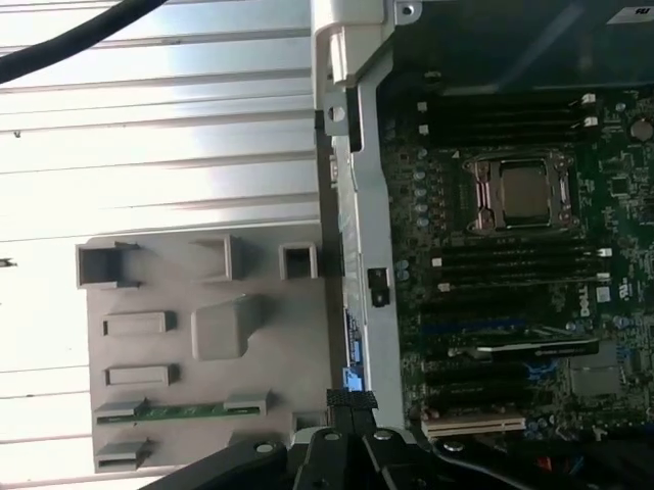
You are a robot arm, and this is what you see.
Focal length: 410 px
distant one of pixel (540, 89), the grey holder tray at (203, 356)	Pixel (540, 89)
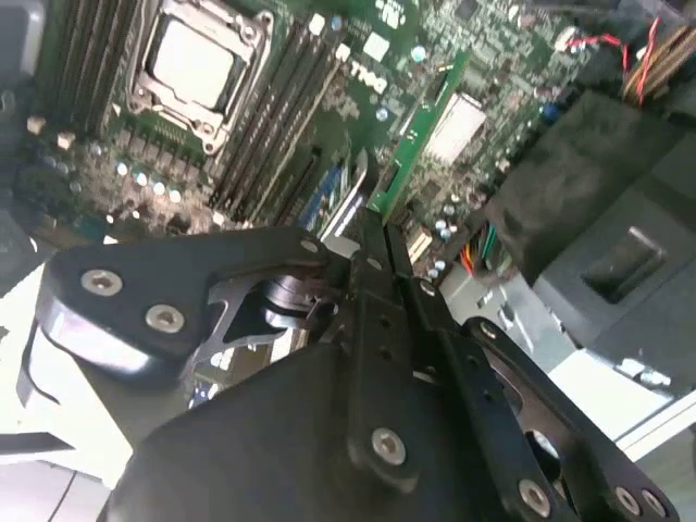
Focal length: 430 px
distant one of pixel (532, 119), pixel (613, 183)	Pixel (532, 119)
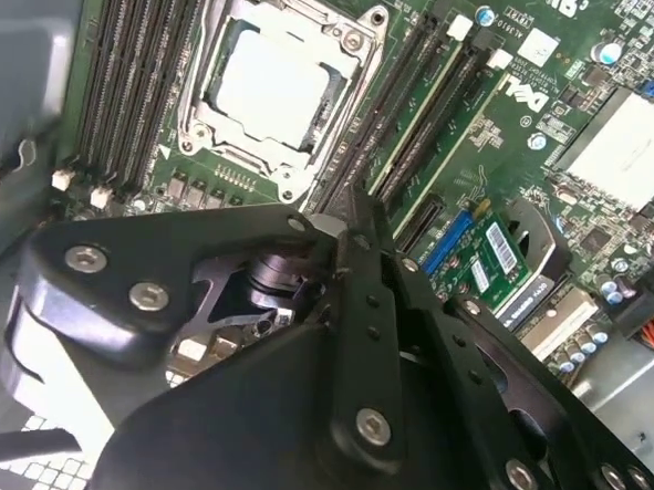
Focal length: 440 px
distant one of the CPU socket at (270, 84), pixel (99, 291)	The CPU socket at (270, 84)
